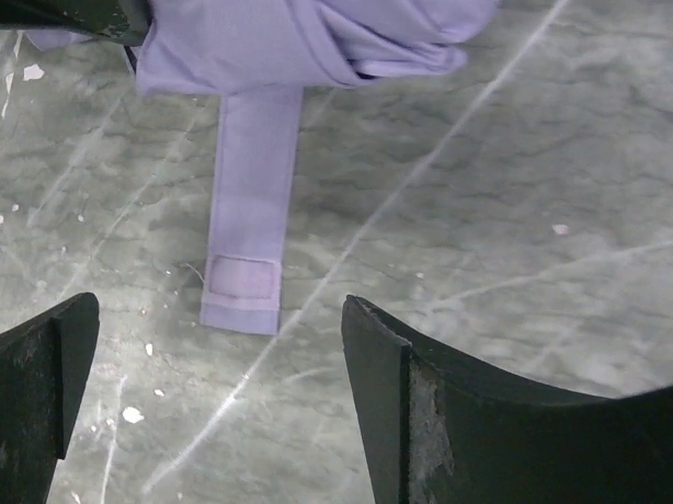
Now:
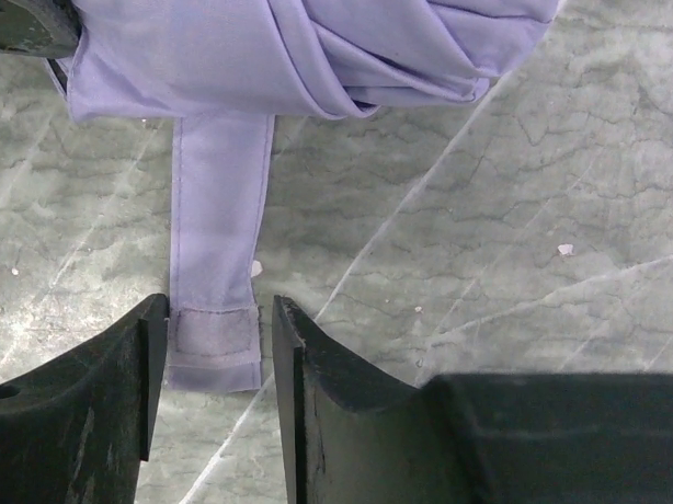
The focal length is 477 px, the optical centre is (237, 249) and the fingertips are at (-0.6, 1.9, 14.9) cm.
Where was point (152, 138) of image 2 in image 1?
[200, 114]
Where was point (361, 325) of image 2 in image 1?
[367, 286]
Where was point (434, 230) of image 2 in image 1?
[437, 204]
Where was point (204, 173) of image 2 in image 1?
[242, 145]
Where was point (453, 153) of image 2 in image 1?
[455, 137]
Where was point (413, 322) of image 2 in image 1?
[415, 287]
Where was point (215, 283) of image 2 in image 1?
[244, 236]
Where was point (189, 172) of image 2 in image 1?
[230, 144]
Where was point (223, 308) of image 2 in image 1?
[249, 257]
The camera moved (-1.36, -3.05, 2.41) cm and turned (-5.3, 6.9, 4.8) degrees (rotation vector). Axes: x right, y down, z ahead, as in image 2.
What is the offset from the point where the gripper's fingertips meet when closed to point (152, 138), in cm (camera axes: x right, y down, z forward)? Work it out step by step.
Same point in image 1: (200, 114)
Lens distortion: small
Without the rotation = (200, 114) rotated by (5.3, -6.9, -4.8) degrees = (126, 68)
Parallax in y = 68 - 138 = -70 px
Pixels from centre = 68 - 249 = -181 px
Depth = (focal length · move down - pixels from centre · move ahead) / parallax = (477 · (-3.05) - (-181) · 2.41) / (-70) = (-1454.85 - (-436.21)) / (-70) = -1018.64 / (-70) = 14.6 cm
Right of the camera = (x - centre x) · depth / focal length = (152 - 237) · 14.6 / 477 = -2.6 cm
Down from the camera = (y - centre y) · depth / focal length = (138 - 249) · 14.6 / 477 = -3.4 cm
Offset = (right, down, depth) - fingertips = (-2.6, -3.4, 14.6) - (-0.6, 1.9, 14.9) = (-2.0, -5.3, -0.3) cm
Between the fingers? no
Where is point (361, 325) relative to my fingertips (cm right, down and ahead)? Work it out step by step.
Same point in image 1: (367, 286)
Lens distortion: small
Without the rotation = (367, 286) rotated by (5.3, -6.9, -4.8) degrees = (308, 233)
Parallax in y = 233 - 325 = -92 px
Pixels from centre = 233 - 249 = -16 px
Depth = (focal length · move down - pixels from centre · move ahead) / parallax = (477 · (-3.05) - (-16) · 2.41) / (-92) = (-1454.85 - (-38.56)) / (-92) = -1416.29 / (-92) = 15.4 cm
Right of the camera = (x - centre x) · depth / focal length = (361 - 237) · 15.4 / 477 = 4.0 cm
Down from the camera = (y - centre y) · depth / focal length = (325 - 249) · 15.4 / 477 = 2.5 cm
Offset = (right, down, depth) - fingertips = (4.0, 2.5, 15.4) - (-0.6, 1.9, 14.9) = (4.6, 0.6, 0.5) cm
Between the fingers? maybe
